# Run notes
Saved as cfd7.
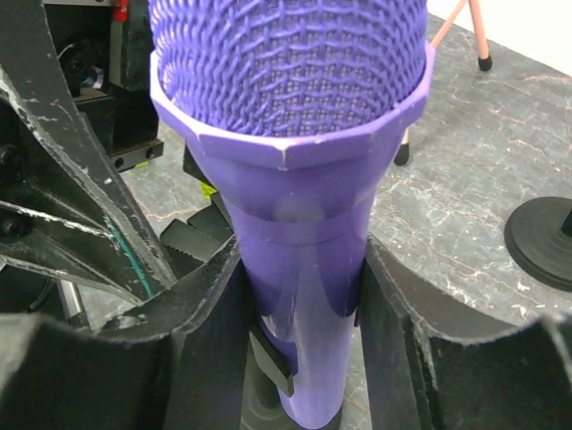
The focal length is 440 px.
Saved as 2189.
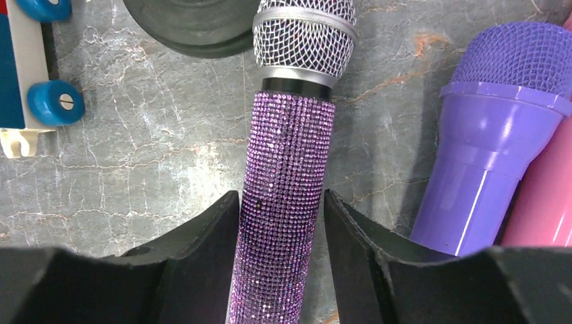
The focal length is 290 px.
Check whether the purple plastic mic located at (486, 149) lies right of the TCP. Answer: yes
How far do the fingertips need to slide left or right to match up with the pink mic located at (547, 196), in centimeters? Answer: right 12 centimeters
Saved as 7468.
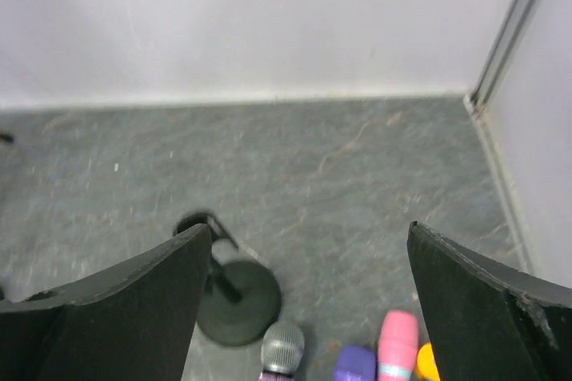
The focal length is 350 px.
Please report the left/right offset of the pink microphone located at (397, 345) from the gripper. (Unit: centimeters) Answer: right 10 centimeters
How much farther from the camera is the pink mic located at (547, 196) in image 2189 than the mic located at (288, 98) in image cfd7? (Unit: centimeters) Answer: 7 centimeters
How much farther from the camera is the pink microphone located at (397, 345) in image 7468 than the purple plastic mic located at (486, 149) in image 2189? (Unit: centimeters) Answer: 26 centimeters
